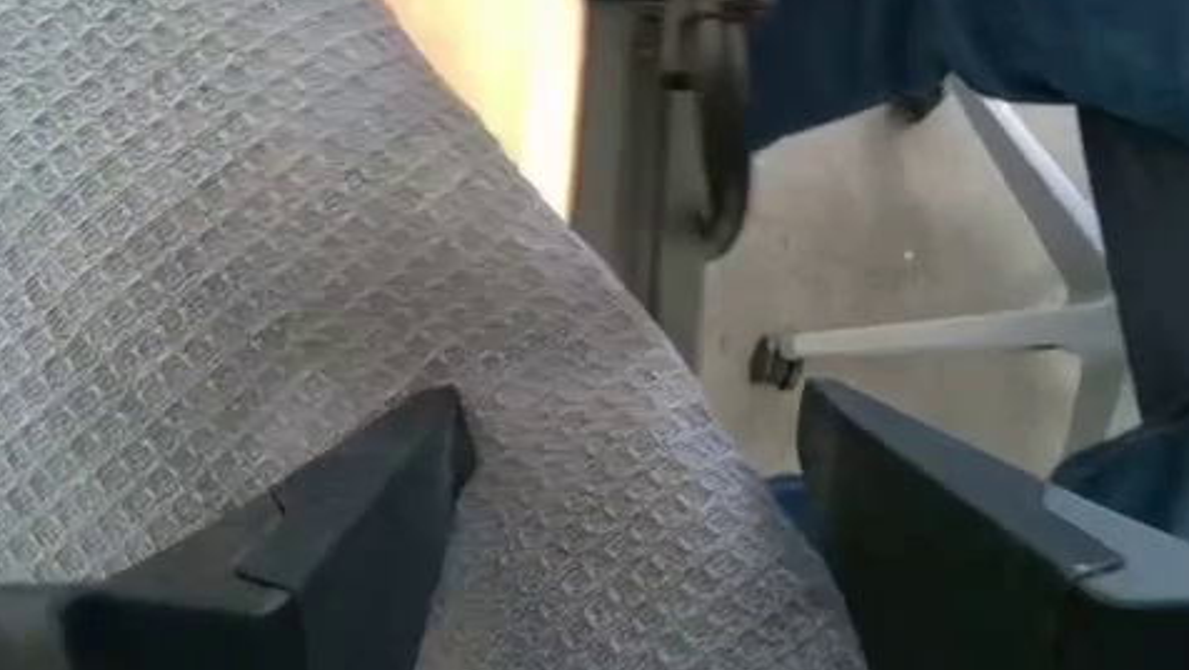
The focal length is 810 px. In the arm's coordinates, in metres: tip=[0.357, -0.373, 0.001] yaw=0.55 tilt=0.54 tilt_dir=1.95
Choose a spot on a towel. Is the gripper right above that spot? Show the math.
Towel: pixel (121, 206)
Spot straight below the gripper: (626, 428)
Error right in the image ≈ -0.064 m
Error up in the image ≈ 0.028 m
Image right, in the arm's axes = (cos(yaw), sin(yaw)) = (cos(0.55), sin(0.55)) = (0.853, 0.523)
Image up, in the arm's axes = (-sin(yaw), cos(yaw)) = (-0.523, 0.853)
Move = error right · image right + error up · image up = -0.064 · (0.853, 0.523) + 0.028 · (-0.523, 0.853) = (-0.069, -0.010) m
New position = tip + move = (0.357, -0.373) + (-0.069, -0.010) = (0.288, -0.383) m
Distance to move = √((-0.069)² + (-0.010)²) = 0.070 m
Lined up (within 0.02 m)? 0.070 ≥ 0.02, so no
